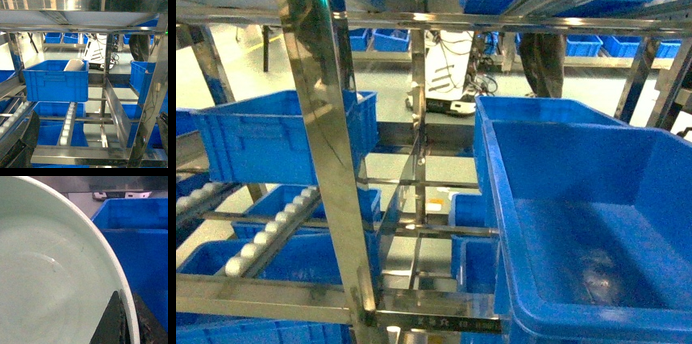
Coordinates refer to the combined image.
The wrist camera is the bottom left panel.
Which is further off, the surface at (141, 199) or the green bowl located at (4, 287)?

I'd go with the surface at (141, 199).

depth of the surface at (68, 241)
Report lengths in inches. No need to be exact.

I'd say 4 in.

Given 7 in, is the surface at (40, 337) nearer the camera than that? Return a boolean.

true

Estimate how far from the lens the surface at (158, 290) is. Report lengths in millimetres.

Maybe 678 mm.

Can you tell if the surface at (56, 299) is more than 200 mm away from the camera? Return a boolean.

false

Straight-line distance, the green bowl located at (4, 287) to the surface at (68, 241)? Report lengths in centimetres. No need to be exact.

Roughly 4 cm in a straight line.

